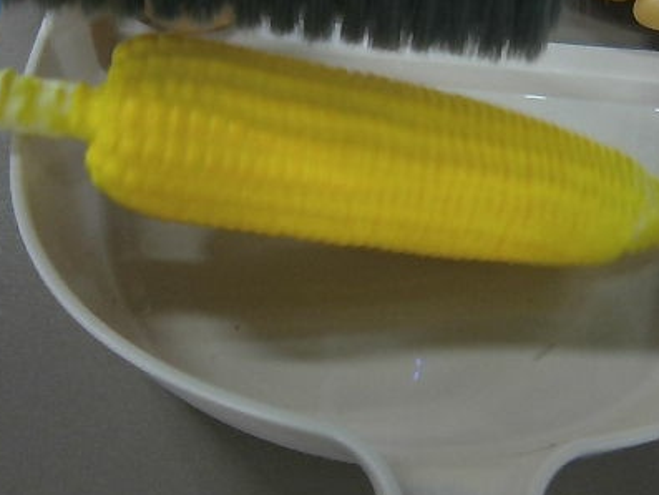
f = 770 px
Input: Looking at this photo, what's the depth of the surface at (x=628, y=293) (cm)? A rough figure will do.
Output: ~24 cm
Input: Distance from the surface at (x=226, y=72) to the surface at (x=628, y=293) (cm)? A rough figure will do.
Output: ~14 cm
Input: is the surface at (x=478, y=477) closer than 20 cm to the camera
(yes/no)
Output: yes
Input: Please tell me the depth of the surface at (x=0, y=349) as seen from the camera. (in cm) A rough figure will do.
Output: ~23 cm
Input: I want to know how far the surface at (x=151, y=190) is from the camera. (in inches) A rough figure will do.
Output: ~7 in
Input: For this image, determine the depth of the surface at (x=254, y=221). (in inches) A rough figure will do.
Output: ~8 in
